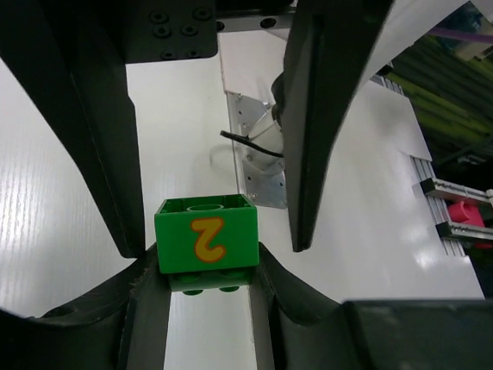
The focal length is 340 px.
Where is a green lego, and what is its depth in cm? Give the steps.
Location: (204, 233)
Edge pixels: (156, 237), (257, 229)
Apparent span = √((257 - 156)² + (237 - 229)²) = 101 px
Real span ≈ 3.1 cm
Distance = focal length · real span / apparent span = 340 · 3.1 / 101 = 10.4 cm
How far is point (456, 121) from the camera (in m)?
3.370
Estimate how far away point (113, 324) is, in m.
0.068
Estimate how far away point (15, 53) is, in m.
0.080
